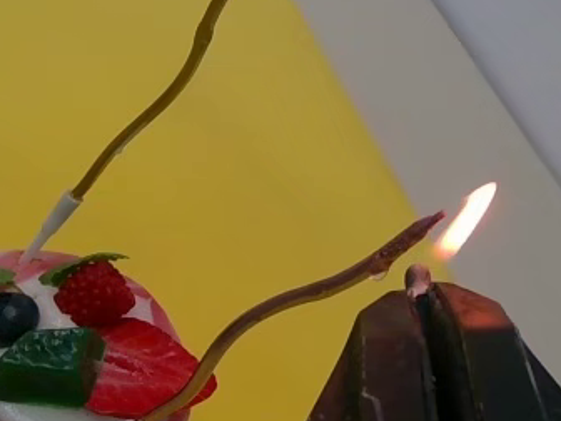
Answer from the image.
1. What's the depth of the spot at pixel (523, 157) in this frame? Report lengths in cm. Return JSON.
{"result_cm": 66.3}
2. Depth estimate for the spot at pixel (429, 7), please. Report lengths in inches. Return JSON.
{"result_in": 31.5}
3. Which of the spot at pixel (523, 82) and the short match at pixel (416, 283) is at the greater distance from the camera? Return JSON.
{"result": "spot at pixel (523, 82)"}
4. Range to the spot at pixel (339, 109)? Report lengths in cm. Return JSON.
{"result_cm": 49.4}
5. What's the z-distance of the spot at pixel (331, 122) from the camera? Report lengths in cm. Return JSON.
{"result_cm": 47.7}
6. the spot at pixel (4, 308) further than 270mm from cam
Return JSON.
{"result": false}
